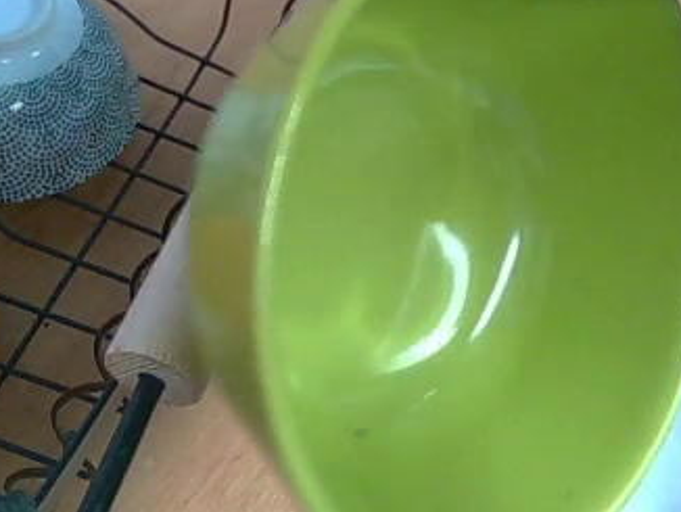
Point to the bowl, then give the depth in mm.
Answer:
(466, 222), 175 mm

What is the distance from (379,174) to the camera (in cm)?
16.4

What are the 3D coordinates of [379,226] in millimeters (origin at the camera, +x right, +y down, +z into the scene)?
(8, -6, 167)

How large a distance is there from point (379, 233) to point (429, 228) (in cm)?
1.2

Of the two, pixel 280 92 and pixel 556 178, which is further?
pixel 556 178

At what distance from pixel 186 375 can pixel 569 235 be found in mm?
84

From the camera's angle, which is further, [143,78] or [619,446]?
[143,78]

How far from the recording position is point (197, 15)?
1.517 ft

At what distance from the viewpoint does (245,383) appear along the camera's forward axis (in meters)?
0.10

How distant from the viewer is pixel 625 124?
0.15m

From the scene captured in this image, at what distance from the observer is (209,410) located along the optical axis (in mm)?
346

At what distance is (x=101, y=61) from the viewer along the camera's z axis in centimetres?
35.4

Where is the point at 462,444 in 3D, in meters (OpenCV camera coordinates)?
(0.024, 0.037, 0.160)

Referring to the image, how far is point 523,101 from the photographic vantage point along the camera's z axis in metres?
0.16

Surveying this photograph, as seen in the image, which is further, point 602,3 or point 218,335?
point 602,3

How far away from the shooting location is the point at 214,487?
0.33 meters

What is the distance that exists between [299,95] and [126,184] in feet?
1.00

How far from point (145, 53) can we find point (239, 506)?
0.785ft
